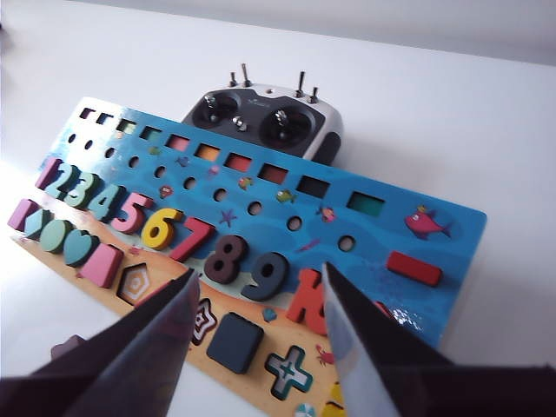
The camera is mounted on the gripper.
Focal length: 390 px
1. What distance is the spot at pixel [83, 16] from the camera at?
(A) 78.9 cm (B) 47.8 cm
A
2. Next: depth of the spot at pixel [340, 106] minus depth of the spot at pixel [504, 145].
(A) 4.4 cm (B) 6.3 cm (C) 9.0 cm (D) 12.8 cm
C
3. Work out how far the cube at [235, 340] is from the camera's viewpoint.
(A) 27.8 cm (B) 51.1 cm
A
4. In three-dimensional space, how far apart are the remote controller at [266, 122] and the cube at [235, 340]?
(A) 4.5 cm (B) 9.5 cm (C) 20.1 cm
C
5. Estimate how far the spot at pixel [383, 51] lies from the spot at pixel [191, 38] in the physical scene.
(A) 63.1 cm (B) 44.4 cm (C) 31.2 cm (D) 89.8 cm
C
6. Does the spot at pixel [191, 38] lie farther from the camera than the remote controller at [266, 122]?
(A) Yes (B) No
A
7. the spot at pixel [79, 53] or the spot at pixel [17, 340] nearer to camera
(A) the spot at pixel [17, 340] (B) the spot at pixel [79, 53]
A
